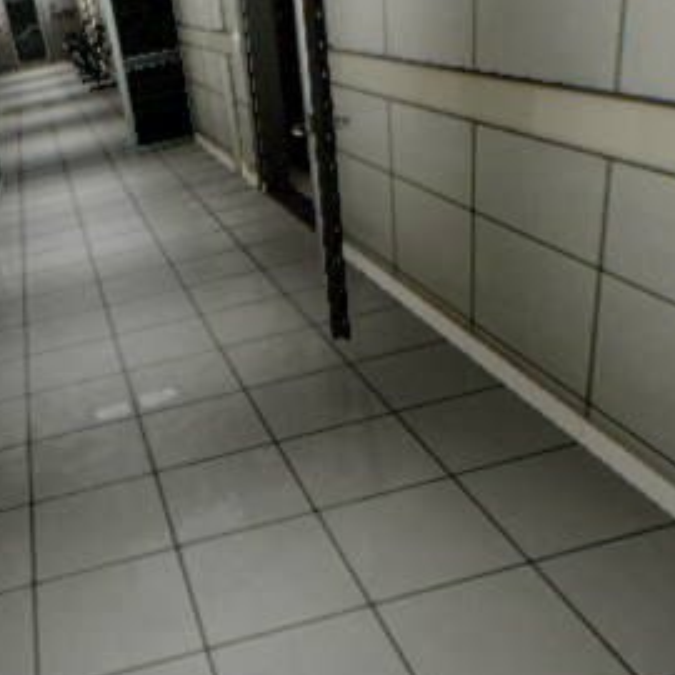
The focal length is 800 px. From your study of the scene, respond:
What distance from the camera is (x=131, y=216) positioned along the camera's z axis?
21.7 ft

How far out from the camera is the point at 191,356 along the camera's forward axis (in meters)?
4.02

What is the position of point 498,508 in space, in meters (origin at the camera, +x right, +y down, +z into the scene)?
(0.51, 0.58, 2.73)

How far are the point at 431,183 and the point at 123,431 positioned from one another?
175 cm

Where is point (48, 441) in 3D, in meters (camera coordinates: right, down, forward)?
(-1.28, 0.46, 3.35)

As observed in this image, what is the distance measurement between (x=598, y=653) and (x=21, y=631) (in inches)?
65.0

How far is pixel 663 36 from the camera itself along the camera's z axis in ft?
7.77

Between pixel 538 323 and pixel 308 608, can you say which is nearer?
pixel 308 608

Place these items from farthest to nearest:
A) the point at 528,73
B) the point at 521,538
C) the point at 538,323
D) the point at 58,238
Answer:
the point at 58,238 → the point at 538,323 → the point at 528,73 → the point at 521,538

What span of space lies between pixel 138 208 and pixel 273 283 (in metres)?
2.49

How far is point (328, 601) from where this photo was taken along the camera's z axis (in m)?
2.36

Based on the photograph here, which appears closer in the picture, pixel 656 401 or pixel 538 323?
pixel 656 401

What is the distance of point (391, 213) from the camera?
4312mm

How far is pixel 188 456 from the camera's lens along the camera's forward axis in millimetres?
3156

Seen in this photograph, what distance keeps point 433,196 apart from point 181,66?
5816 mm

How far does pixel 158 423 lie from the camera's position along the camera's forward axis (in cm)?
341

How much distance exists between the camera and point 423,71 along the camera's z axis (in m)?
3.54

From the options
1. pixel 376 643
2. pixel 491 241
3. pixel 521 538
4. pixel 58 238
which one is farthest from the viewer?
pixel 58 238

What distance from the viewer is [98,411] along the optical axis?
140 inches

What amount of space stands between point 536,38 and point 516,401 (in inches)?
51.3

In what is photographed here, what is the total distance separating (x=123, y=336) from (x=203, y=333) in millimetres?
471

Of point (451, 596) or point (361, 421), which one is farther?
point (361, 421)

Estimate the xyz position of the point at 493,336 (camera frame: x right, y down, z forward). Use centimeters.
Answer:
(61, 2, 355)
